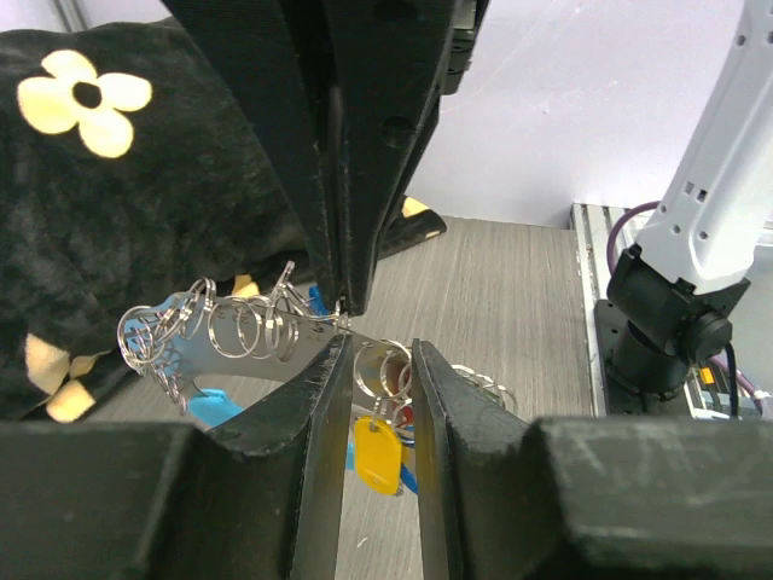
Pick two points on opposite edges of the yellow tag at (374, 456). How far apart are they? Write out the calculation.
Actual span: about 1.8 cm
Edges: (355, 456), (400, 456)
Apparent span = 400 - 355 = 45 px
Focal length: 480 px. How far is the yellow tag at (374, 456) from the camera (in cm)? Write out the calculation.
Distance from the camera = focal length * actual span / apparent span = 480 * 1.8 / 45 = 19.2 cm
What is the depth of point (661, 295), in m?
0.353
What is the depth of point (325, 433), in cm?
9.0
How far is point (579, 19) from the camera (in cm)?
54.4
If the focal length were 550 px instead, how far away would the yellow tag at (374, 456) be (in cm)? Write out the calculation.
Distance from the camera = focal length * actual span / apparent span = 550 * 1.8 / 45 = 22.0 cm
